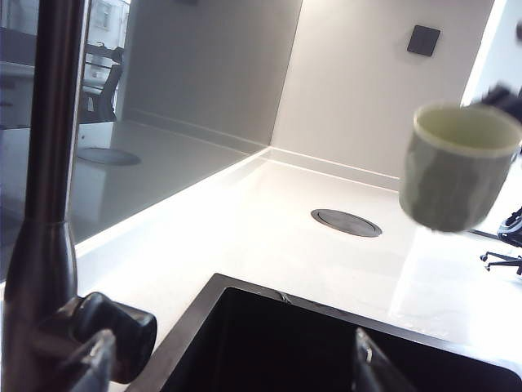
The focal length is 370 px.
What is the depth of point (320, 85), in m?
1.306
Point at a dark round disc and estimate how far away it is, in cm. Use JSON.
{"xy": [112, 157], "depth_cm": 43.1}
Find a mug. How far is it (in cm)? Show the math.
Location: (461, 134)
Edges: (445, 231), (472, 106)
Size in pixels = sqrt((472 - 445)**2 + (231 - 106)**2) = 128 px
Real size ~ 12.3 cm
Distance from the camera = focal length * real size / size in pixels = 370 * 12.3 / 128 = 35.6 cm
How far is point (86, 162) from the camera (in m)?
0.386
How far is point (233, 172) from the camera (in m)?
0.914
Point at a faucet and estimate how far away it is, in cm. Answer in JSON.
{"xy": [78, 359], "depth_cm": 8.2}
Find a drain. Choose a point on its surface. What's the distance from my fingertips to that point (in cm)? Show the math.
Where the fingertips would meet: at (231, 345), depth ~ 9.5 cm
Drain: at (345, 222), depth ~ 86.7 cm
Forward = object depth - fingertip depth = 86.7 - 9.5 = 77.2 cm
Right of the fingertips ~ 19.1 cm
Down from the fingertips ~ 2.2 cm
Total distance = sqrt(forward**2 + right**2 + down**2) = sqrt(77.2**2 + 19.1**2 + 2.2**2) = 79.6 cm
